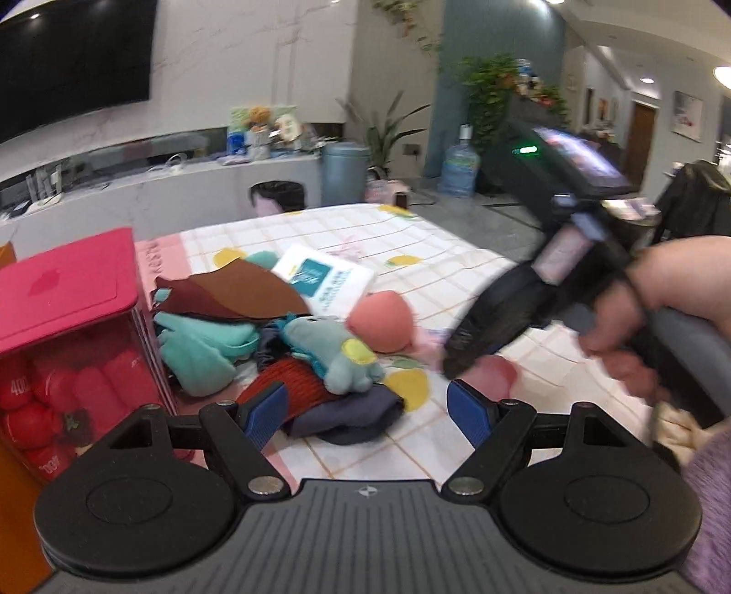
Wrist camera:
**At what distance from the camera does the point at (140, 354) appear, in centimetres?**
About 13.9 centimetres

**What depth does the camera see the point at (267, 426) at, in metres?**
About 0.109 metres

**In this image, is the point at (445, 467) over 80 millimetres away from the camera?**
Yep

